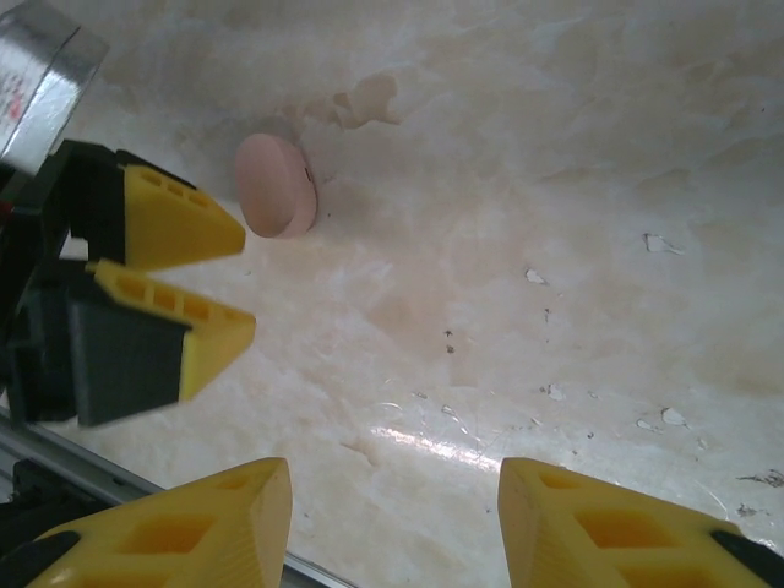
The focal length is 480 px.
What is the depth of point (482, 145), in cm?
23.0
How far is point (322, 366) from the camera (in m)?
0.28
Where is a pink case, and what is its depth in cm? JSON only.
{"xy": [276, 184], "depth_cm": 26.8}
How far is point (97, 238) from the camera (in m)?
0.21
